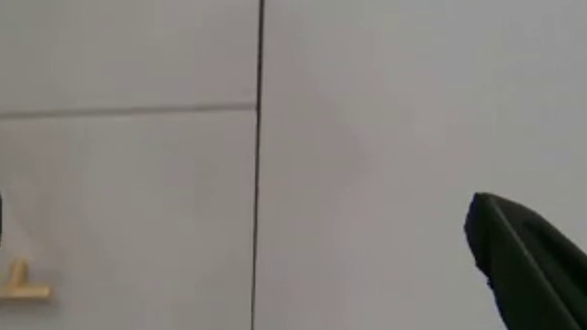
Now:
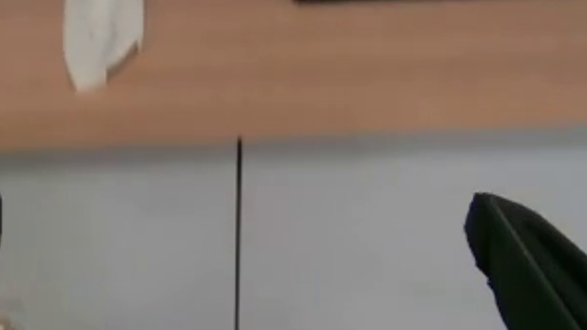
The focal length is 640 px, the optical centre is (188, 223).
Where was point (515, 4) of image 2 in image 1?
out of view
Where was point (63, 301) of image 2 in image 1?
out of view
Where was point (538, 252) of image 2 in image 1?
on the gripper
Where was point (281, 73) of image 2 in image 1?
out of view
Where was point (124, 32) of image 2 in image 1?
out of view
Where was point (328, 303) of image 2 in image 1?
[386, 4]
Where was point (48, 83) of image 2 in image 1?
out of view
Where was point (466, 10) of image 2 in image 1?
out of view
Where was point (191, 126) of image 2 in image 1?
out of view
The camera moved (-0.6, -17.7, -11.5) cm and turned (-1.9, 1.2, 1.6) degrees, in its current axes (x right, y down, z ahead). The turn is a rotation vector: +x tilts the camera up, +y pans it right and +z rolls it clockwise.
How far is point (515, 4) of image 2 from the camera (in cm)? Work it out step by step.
Same point in image 1: out of view, so can't triangulate
Depth by eye ≈ 31.9 cm
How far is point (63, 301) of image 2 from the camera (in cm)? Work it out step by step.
Same point in image 1: out of view, so can't triangulate
Depth by eye ≈ 41.9 cm
